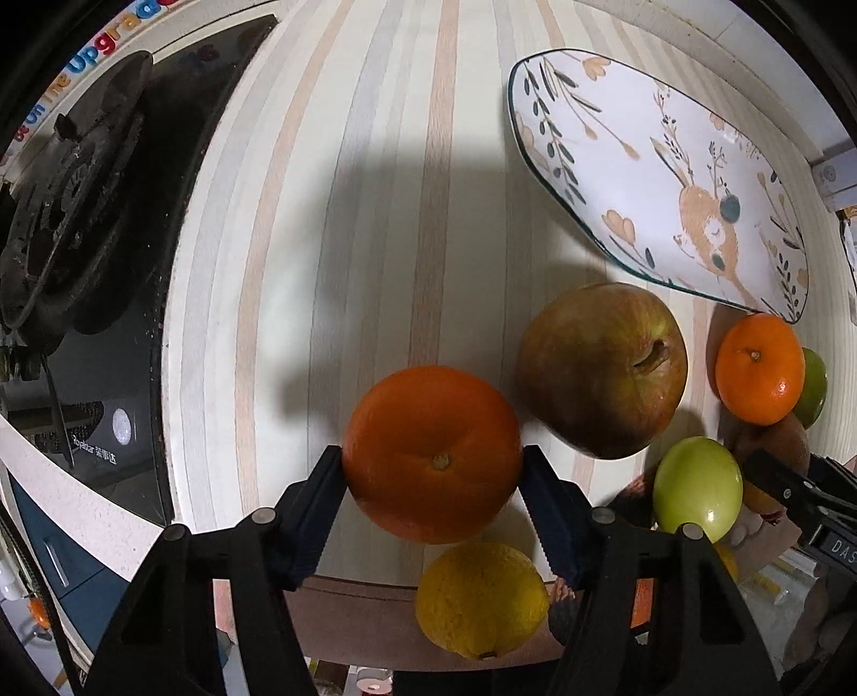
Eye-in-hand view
Q1. To centre the red-green apple, which direction would be productive to pan, right or left?
1) left 2) right
A1. 2)

Q2. With pixel columns counted from the left edge, is the red-green apple's column minus the centre column negative or positive?
1) negative 2) positive
A2. 2)

Q3. If objects were handed over in order from the top of the image to the bottom, which of the lemon or the red-green apple would be handed over first?
1) the lemon 2) the red-green apple
A3. 2)

Q4. Reading the photo as a north-up map, which of the lemon or the large orange seen at (434, 429) would you reach first when walking in from its southern edge?
1) the lemon 2) the large orange
A4. 1)

